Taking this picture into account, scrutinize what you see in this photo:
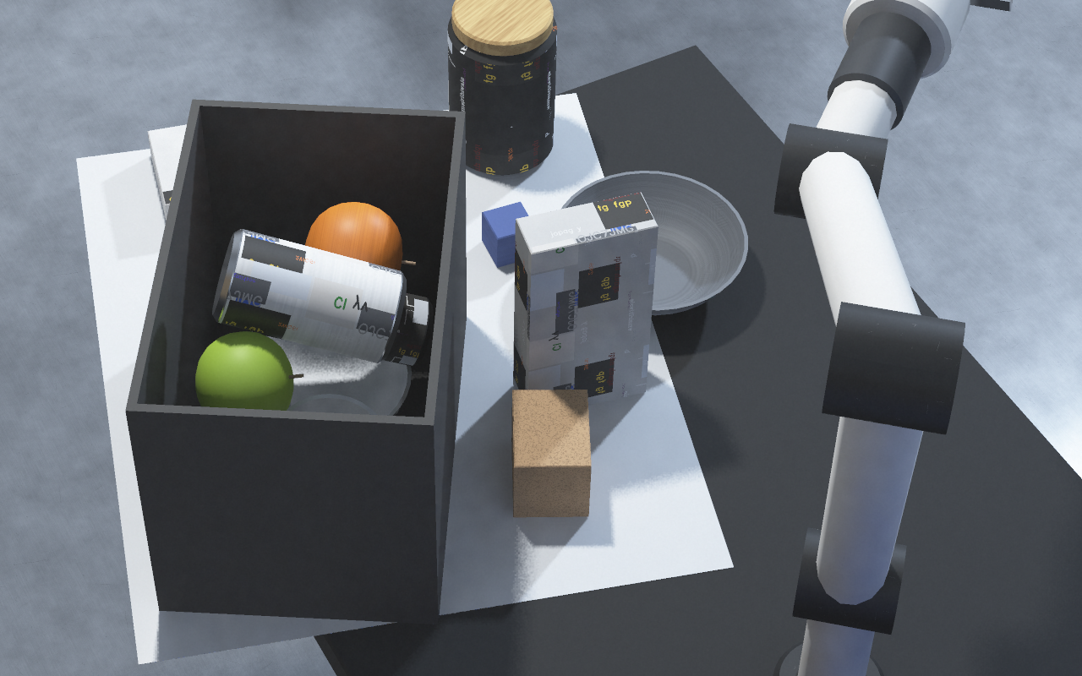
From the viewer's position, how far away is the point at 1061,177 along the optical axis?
3.050 m

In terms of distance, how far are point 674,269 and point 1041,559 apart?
387 mm

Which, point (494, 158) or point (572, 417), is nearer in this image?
point (572, 417)

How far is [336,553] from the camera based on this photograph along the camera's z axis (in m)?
1.662

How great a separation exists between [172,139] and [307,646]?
0.731m

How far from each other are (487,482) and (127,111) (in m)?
1.444

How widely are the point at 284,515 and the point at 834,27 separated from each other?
1787mm

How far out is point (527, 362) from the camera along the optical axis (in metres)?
1.805

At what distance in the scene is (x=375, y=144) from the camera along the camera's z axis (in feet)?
5.830

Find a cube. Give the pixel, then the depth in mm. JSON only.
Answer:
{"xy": [501, 232], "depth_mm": 1936}

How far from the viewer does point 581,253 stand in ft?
5.670

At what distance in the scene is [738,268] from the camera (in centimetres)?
190.5

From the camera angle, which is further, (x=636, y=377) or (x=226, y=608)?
(x=636, y=377)

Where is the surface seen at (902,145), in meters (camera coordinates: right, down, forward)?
(0.463, -0.246, 3.085)

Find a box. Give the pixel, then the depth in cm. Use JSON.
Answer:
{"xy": [585, 298], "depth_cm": 176.6}

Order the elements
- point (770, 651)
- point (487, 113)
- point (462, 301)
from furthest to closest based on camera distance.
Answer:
point (487, 113) > point (462, 301) > point (770, 651)

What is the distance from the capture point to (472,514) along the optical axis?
1.786 meters

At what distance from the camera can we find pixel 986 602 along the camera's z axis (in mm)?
1740

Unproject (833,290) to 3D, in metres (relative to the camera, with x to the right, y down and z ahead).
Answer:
(0.163, -0.027, 1.340)
